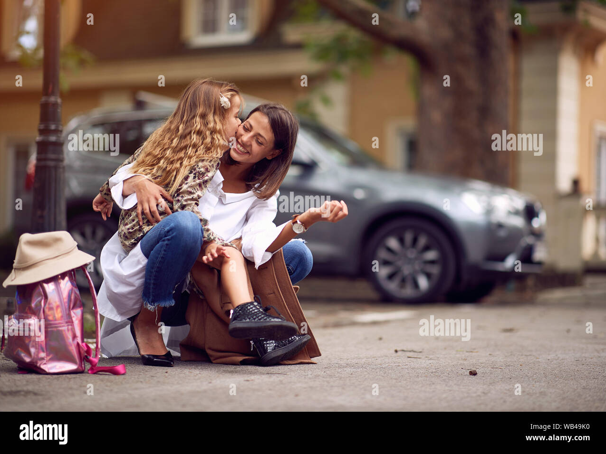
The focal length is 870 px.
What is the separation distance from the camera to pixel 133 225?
3806 mm

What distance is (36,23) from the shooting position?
16.0 metres

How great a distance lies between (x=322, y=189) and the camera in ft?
26.4

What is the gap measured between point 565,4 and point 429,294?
567cm

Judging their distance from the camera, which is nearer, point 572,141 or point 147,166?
point 147,166

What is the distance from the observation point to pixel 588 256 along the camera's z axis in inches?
504

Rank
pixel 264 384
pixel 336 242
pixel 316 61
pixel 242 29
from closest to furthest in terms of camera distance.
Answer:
pixel 264 384, pixel 336 242, pixel 316 61, pixel 242 29

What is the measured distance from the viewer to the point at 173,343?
4.17 meters

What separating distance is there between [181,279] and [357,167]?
465 centimetres

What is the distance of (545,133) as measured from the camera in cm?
1349

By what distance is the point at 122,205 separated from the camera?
12.4ft

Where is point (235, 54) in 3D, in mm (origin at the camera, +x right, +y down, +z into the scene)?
(-1180, -3043, 15362)

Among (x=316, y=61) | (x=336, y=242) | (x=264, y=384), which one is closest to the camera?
(x=264, y=384)

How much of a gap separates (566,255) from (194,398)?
9.57 metres

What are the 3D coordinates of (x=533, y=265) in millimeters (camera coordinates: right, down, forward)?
(2204, 365, 8316)

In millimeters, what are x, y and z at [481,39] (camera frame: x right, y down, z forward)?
(2052, -2159, 10035)

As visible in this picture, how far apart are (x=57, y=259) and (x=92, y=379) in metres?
0.51

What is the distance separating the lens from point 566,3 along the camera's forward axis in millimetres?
11774

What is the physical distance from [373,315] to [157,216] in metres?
3.52

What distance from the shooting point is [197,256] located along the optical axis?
3768 millimetres

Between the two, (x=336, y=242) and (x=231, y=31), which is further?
(x=231, y=31)

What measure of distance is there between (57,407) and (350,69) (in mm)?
11832
